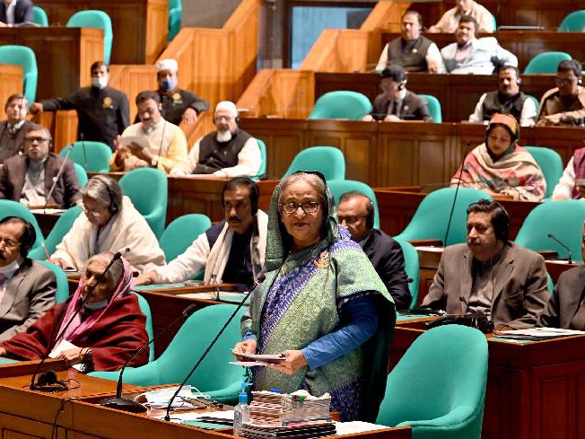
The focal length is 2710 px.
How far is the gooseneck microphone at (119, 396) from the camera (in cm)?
574.6
